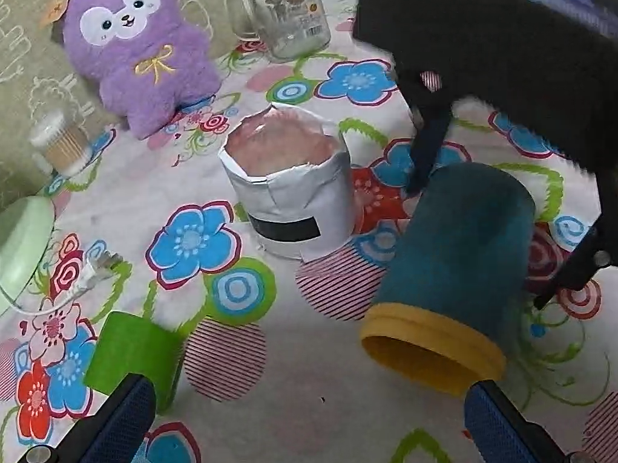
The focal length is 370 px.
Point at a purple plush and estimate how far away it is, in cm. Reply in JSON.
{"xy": [141, 43], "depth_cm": 30.1}
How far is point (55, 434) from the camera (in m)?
0.210
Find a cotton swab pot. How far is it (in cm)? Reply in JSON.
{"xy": [59, 142], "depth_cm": 35.0}
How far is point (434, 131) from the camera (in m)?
0.177
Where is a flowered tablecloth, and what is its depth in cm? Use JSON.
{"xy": [316, 411], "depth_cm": 18.3}
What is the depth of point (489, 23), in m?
0.063
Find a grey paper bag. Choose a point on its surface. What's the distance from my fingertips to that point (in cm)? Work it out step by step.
Where the fingertips would meet: at (307, 367), depth ~ 13.1 cm
Grey paper bag: at (289, 194), depth ~ 18.0 cm
Ahead = object depth - fingertip depth = 18.0 - 13.1 = 4.9 cm
Right of the fingertips ~ -0.9 cm
Down from the fingertips ~ -7.2 cm
Total distance = sqrt(ahead**2 + right**2 + down**2) = sqrt(4.9**2 + (-0.9)**2 + (-7.2)**2) = 8.8 cm
